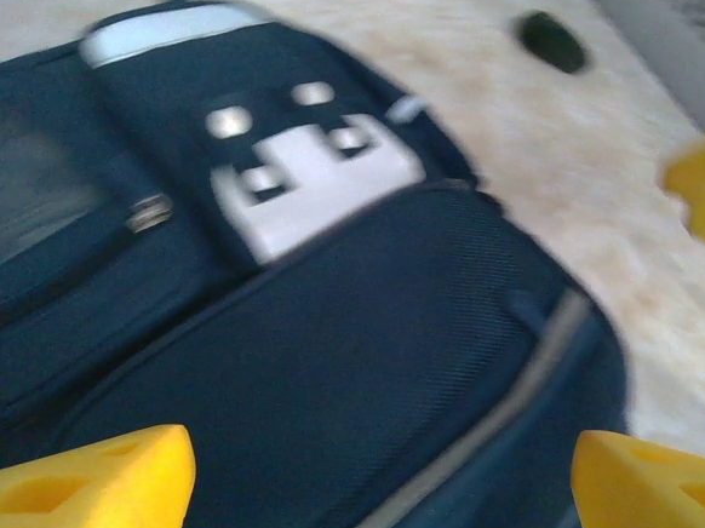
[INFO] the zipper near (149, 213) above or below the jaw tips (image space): above
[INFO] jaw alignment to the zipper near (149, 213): left: 10.7 cm, then up: 0.4 cm
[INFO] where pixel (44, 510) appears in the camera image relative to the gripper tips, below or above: below
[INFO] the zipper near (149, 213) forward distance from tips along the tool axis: 13.7 cm
